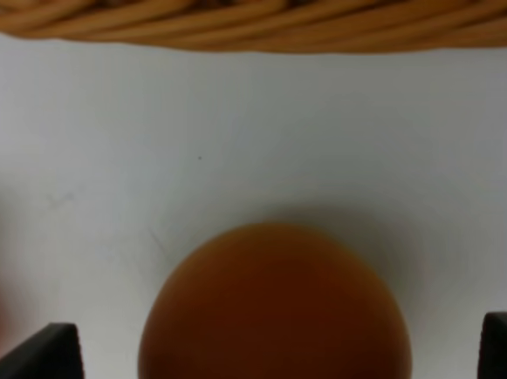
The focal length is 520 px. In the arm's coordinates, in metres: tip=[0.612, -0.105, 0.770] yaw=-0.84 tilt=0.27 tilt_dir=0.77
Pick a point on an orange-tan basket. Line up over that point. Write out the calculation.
Orange-tan basket: pixel (306, 26)
Spot straight below the gripper: (277, 296)
Offset right in the picture ≈ 0.008 m
Offset up in the picture ≈ 0.078 m
Picture right, in the arm's axes = (cos(yaw), sin(yaw)) = (cos(-0.84), sin(-0.84)) = (0.667, -0.745)
Picture up, in the arm's axes = (-sin(yaw), cos(yaw)) = (0.745, 0.667)
Move = offset right · picture right + offset up · picture up = 0.008 · (0.667, -0.745) + 0.078 · (0.745, 0.667) = (0.063, 0.046) m
New position = tip + move = (0.612, -0.105) + (0.063, 0.046) = (0.675, -0.059) m
Length of the move = √(0.063² + 0.046²) = 0.078 m
Lined up before moving (within 0.02 m)? 0.078 ≥ 0.02, so no
